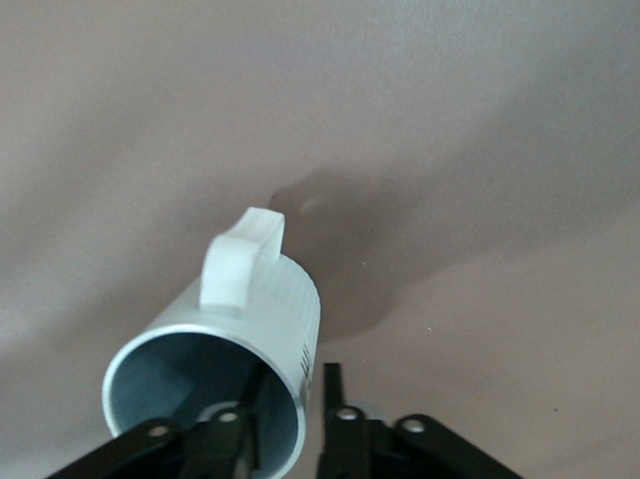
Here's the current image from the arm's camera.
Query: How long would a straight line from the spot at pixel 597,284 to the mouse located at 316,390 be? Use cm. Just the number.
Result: not in this picture
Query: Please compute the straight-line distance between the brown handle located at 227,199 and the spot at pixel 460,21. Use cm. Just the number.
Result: not visible
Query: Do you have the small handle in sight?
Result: yep
